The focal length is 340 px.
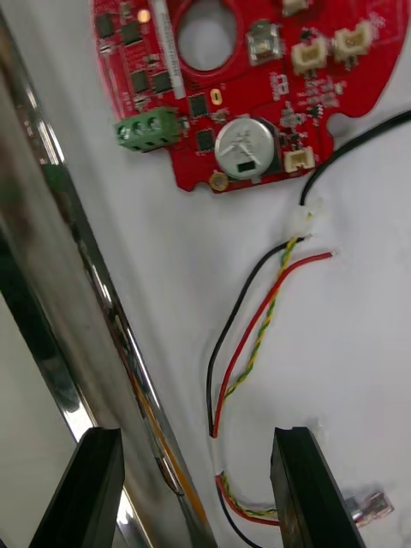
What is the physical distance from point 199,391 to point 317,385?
5.0cm

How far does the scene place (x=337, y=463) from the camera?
15.3cm

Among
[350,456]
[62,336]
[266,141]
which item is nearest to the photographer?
[266,141]

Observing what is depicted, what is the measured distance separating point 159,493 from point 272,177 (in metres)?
0.140

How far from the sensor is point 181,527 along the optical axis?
0.517 feet

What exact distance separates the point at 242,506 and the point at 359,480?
0.190ft

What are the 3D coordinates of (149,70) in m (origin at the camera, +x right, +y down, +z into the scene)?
(-0.015, -0.064, 0.105)

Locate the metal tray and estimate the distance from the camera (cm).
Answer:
(51,257), 11.4 cm

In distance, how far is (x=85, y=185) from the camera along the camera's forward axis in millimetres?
124

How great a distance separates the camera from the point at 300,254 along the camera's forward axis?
0.124m

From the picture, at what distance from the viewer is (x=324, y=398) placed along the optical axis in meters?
0.142

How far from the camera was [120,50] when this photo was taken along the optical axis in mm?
105

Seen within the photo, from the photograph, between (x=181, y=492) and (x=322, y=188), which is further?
(x=181, y=492)

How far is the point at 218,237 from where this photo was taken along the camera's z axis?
12.5cm

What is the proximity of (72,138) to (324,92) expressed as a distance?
0.276ft

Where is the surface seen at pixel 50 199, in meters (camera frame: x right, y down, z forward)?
(-0.050, -0.025, 0.114)

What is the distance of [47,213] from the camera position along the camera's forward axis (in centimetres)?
11.4

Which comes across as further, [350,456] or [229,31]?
[350,456]

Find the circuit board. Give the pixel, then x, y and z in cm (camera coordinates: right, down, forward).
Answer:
[247,86], at (1.5, -5.6, 10.0)
